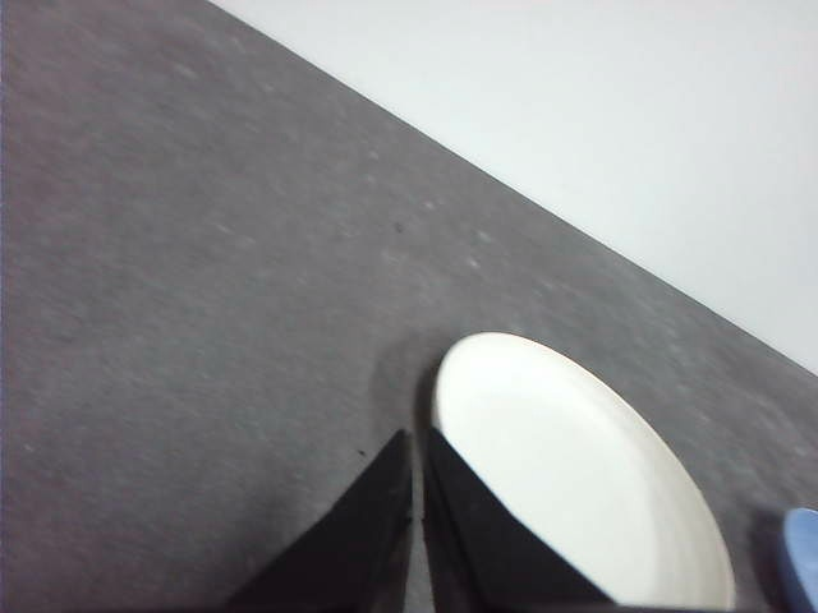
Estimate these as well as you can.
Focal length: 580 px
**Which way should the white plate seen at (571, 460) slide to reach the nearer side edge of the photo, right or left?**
right

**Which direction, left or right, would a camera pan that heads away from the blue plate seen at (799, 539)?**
left

